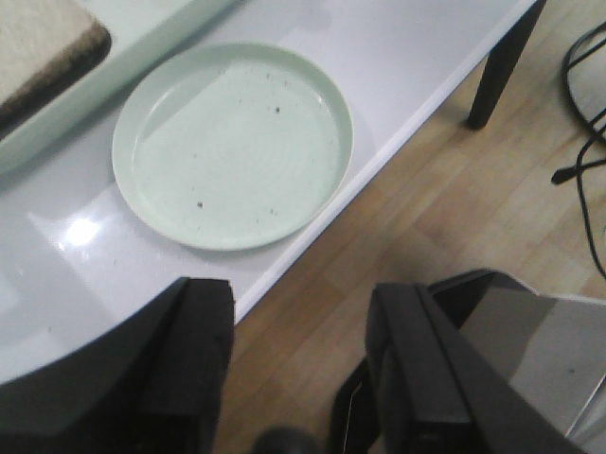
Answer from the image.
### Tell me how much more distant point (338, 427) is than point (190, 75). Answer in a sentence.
Depth-wise, point (338, 427) exceeds point (190, 75) by 59.9 cm.

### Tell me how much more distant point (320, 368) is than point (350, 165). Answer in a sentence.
Depth-wise, point (320, 368) exceeds point (350, 165) by 68.5 cm.

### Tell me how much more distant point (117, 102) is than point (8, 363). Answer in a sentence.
Depth-wise, point (117, 102) exceeds point (8, 363) by 7.0 cm.

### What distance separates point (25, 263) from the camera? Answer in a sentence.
The depth of point (25, 263) is 34.7 cm.

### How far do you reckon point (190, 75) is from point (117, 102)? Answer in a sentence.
Going straight from point (190, 75) to point (117, 102) covers 6.6 cm.

